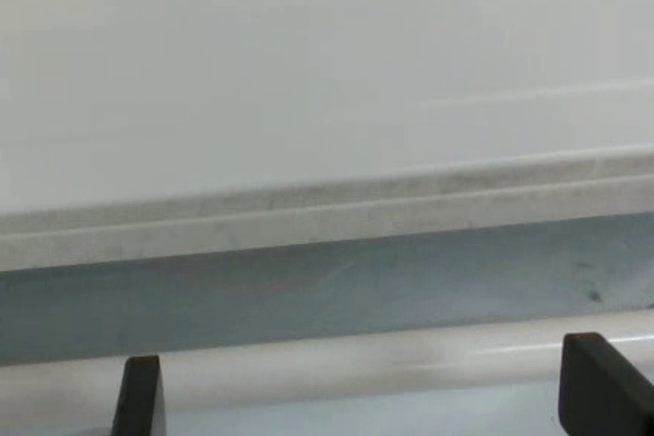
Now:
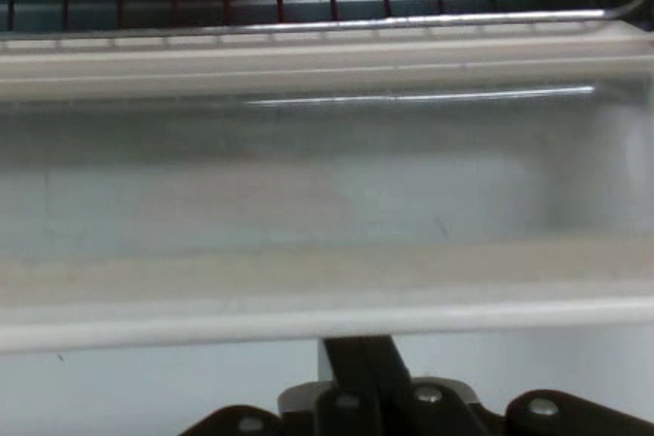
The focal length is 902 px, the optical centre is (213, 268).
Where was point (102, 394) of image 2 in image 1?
out of view
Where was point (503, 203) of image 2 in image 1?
out of view
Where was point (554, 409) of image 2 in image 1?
on the gripper
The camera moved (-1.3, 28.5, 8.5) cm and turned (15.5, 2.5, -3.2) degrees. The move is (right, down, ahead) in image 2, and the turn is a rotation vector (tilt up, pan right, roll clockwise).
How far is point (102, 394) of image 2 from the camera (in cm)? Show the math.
Same point in image 1: out of view, so can't triangulate
Depth ≈ 35.7 cm
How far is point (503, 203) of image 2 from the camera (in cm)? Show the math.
Same point in image 1: out of view, so can't triangulate
Depth ≈ 40.6 cm
